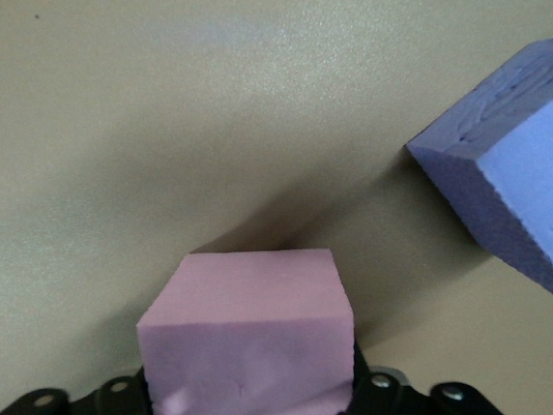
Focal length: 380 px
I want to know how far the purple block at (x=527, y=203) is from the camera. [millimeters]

95 mm

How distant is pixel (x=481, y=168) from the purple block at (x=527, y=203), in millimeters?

15 mm

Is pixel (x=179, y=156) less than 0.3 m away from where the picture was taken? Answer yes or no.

yes

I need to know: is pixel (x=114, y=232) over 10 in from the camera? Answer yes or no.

no

